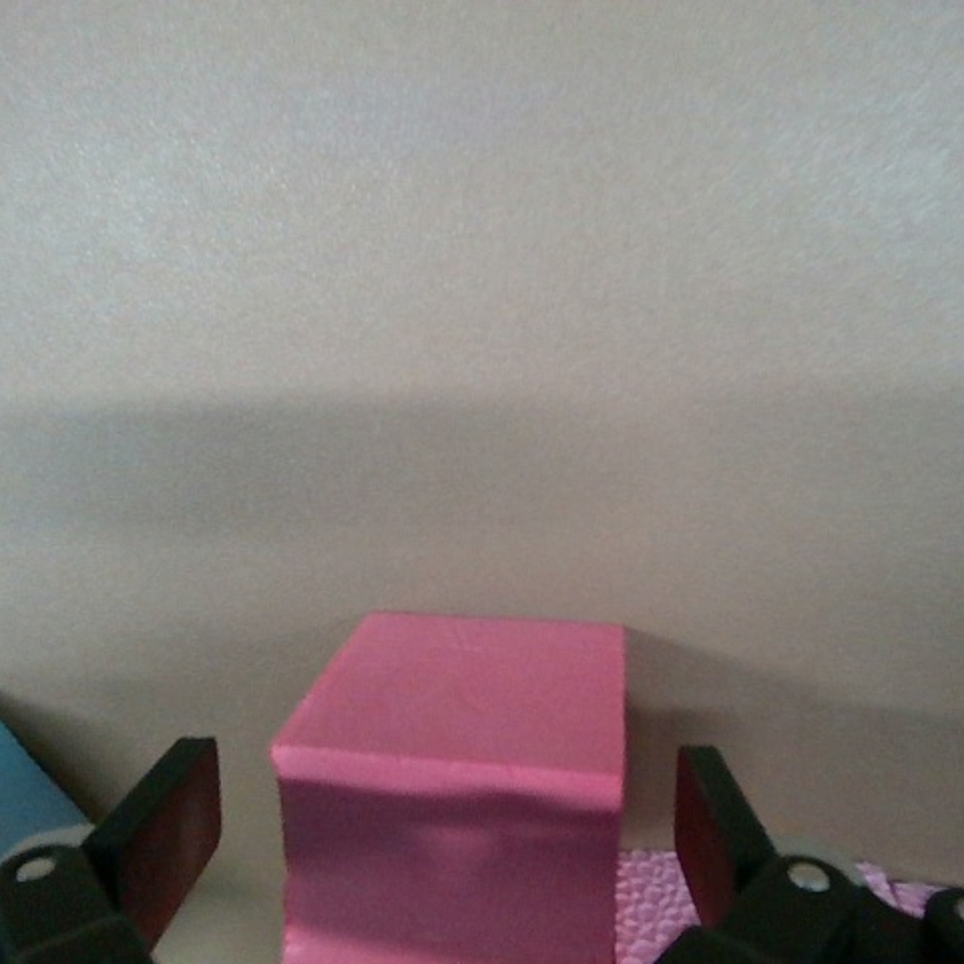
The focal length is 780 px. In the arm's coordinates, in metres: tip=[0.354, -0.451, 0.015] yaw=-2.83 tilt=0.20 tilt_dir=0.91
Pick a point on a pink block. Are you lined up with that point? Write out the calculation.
Pink block: pixel (448, 764)
Spot straight below the gripper: (449, 784)
Error right in the image ≈ 0.008 m
Error up in the image ≈ 0.026 m
Image right, in the arm's axes = (cos(yaw), sin(yaw)) = (cos(-2.83), sin(-2.83)) = (-0.952, -0.307)
Image up, in the arm's axes = (-sin(yaw), cos(yaw)) = (0.307, -0.952)
Move = error right * image right + error up * image up = 0.008 * (-0.952, -0.307) + 0.026 * (0.307, -0.952) = (0.000, -0.027) m
Goal = tip + move = (0.354, -0.451) + (0.000, -0.027) = (0.354, -0.478) m
Length of the move = sqrt(0.000^2 + (-0.027)^2) = 0.027 m
Lined up (within 0.02 m)? 0.027 >= 0.02, so no
